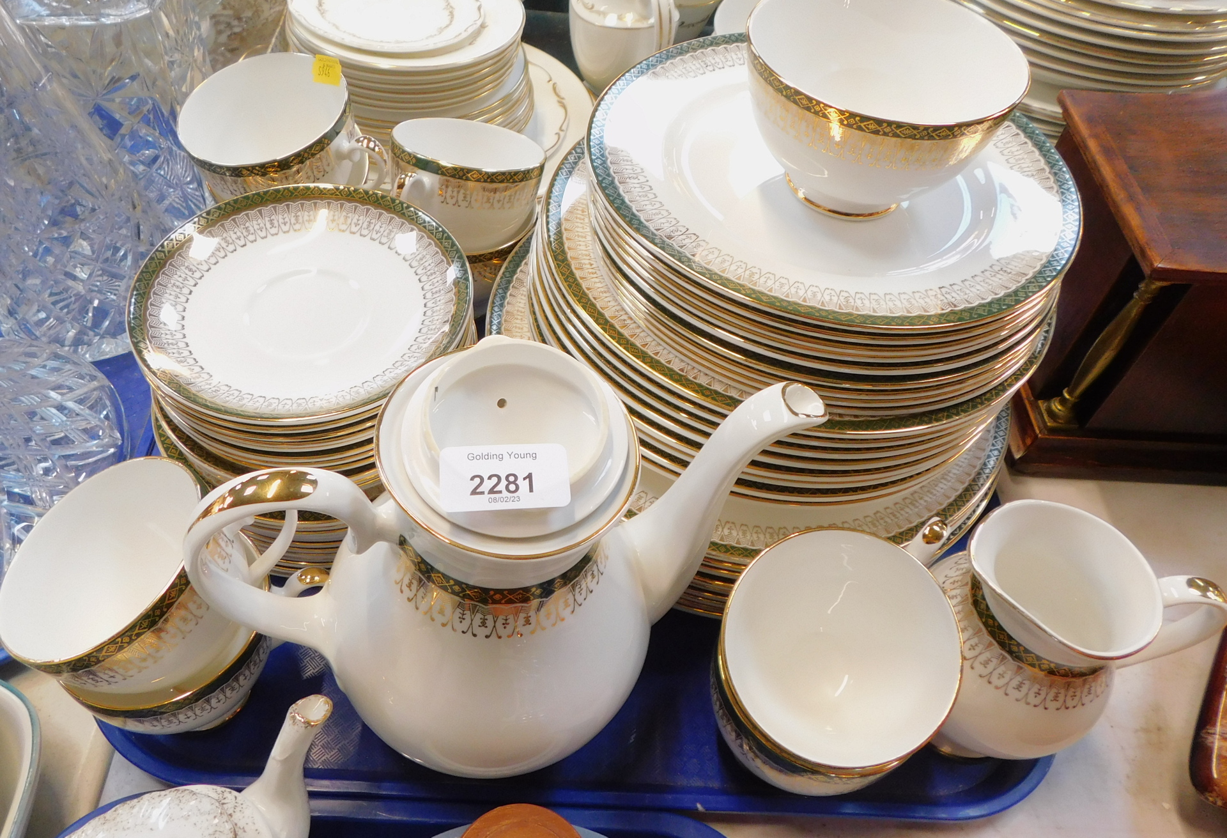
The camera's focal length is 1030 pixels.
Prompt: How big is the saucer at (298, 301) along its longest side? I need it in cm. No need to be exact.
Response: 15

Prompt: Please, the length of the teacup at (202, 686)? I need it in cm. No need to be exact.
Response: 10

Prompt: what is distance of the dinner plate at (789, 519) to the camera
I need it in cm. No need to be exact.
Response: 45

Prompt: At what distance from the camera does the teacup at (202, 686) appear? I need it in cm. No need to be exact.
Response: 39

